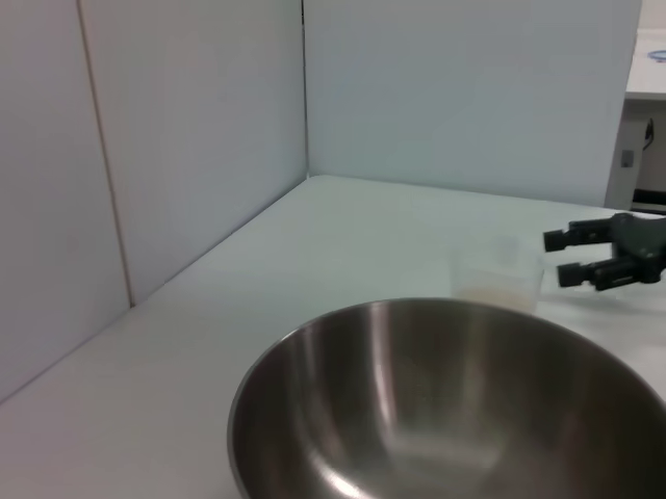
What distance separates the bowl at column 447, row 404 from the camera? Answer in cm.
42.5 cm

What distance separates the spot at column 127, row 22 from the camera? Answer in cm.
52.7 cm

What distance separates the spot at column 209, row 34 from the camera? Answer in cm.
63.7 cm

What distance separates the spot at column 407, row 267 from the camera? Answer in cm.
65.2 cm

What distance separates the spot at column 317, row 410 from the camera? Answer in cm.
39.6 cm

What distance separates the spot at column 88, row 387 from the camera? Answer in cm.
49.1 cm

